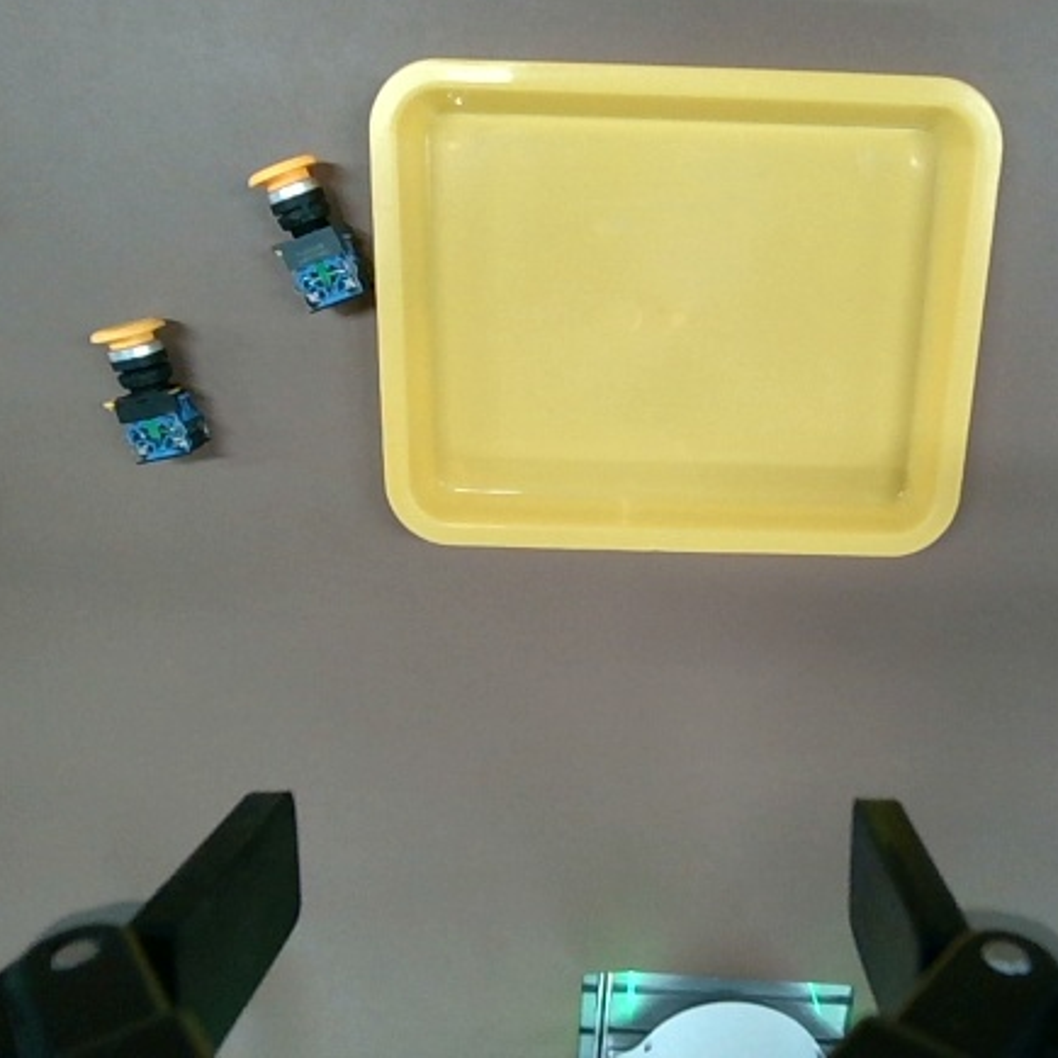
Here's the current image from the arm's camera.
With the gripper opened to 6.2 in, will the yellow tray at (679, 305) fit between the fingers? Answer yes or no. No
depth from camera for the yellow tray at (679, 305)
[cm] Its depth is about 54.3 cm.
